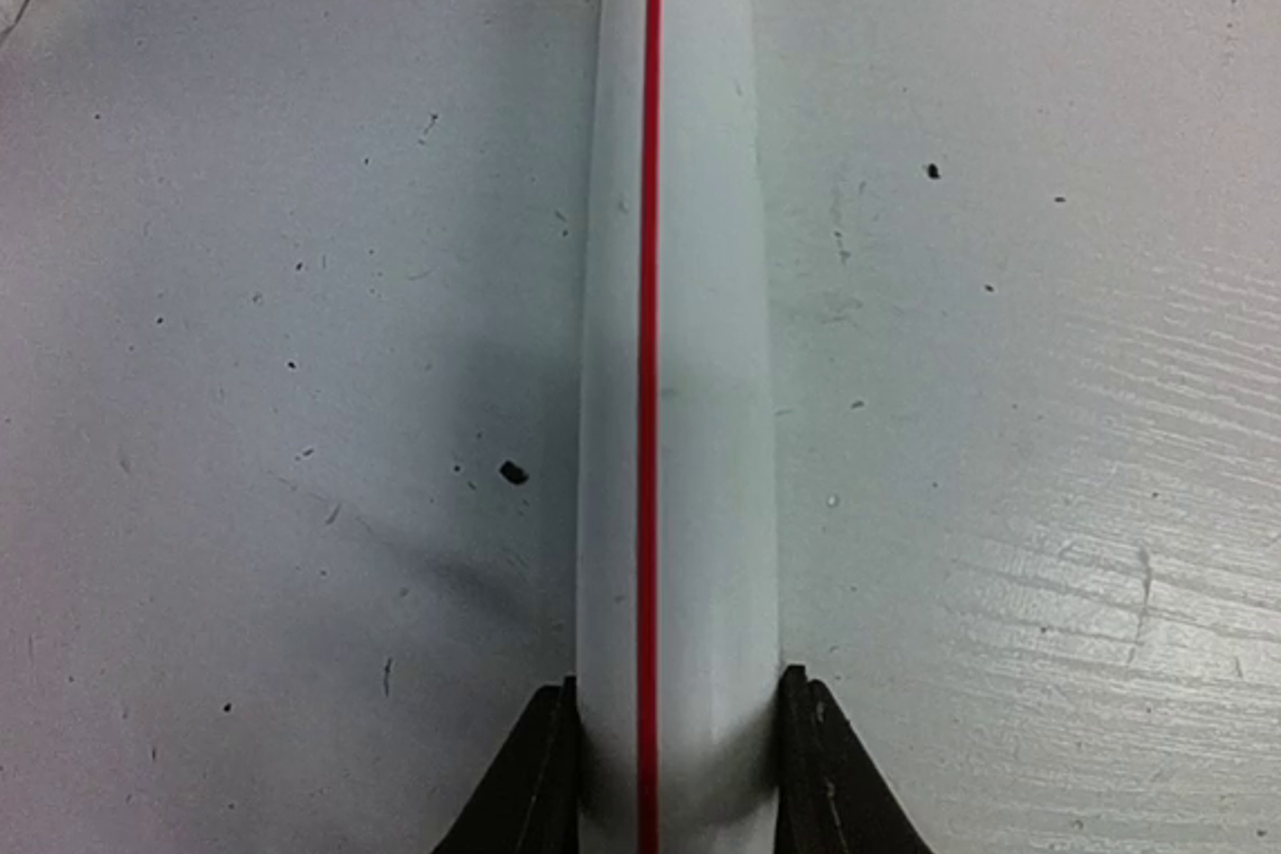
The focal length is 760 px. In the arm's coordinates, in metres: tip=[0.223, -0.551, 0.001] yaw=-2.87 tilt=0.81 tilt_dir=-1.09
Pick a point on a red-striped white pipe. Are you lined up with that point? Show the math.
Red-striped white pipe: at (676, 669)
Going straight down, the gripper lands at: (692, 710)
Gap right in the image ~ 0.001 m
Gap up in the image ~ 0.007 m
Image right, in the arm's axes = (cos(yaw), sin(yaw)) = (cos(-2.87), sin(-2.87)) = (-0.963, -0.268)
Image up, in the arm's axes = (-sin(yaw), cos(yaw)) = (0.268, -0.963)
Move = gap right * image right + gap up * image up = 0.001 * (-0.963, -0.268) + 0.007 * (0.268, -0.963) = (0.001, -0.007) m
Target = tip + move = (0.223, -0.551) + (0.001, -0.007) = (0.224, -0.558) m
Length of the move = sqrt(0.001**2 + (-0.007)**2) = 0.007 m
Lined up (within 0.02 m)? 0.007 < 0.02, so yes
